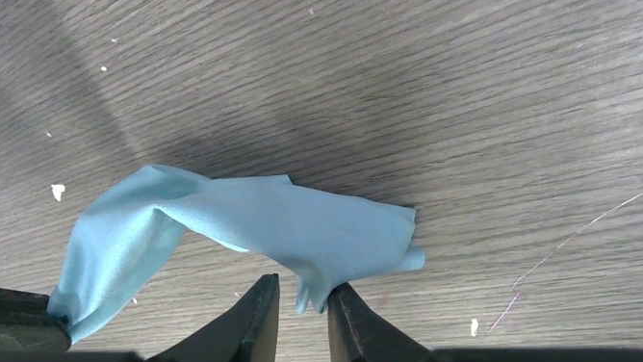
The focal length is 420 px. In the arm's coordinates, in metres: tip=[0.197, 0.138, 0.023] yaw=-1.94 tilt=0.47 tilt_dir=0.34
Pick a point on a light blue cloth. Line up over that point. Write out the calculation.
Light blue cloth: pixel (335, 236)
Spot straight below the gripper: (313, 261)
Offset right in the image ≈ 0.014 m
Offset up in the image ≈ 0.028 m
Image right, in the arm's axes = (cos(yaw), sin(yaw)) = (cos(-1.94), sin(-1.94)) = (-0.361, -0.933)
Image up, in the arm's axes = (-sin(yaw), cos(yaw)) = (0.933, -0.361)
Move = offset right × image right + offset up × image up = 0.014 × (-0.361, -0.933) + 0.028 × (0.933, -0.361) = (0.021, -0.023) m
Goal = tip + move = (0.197, 0.138) + (0.021, -0.023) = (0.218, 0.115) m
Length of the move = √(0.021² + (-0.023)²) = 0.031 m
Already lined up (within 0.02 m)? 0.031 ≥ 0.02, so no
